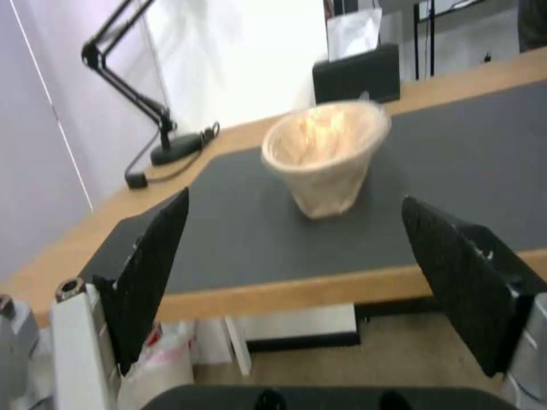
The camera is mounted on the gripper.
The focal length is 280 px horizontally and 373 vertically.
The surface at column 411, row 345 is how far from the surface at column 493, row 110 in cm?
82.3 centimeters.
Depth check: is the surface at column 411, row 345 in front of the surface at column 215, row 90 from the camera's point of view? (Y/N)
N.
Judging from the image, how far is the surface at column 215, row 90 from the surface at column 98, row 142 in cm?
44.5 centimeters.
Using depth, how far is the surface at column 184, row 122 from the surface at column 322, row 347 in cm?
84.8 centimeters.
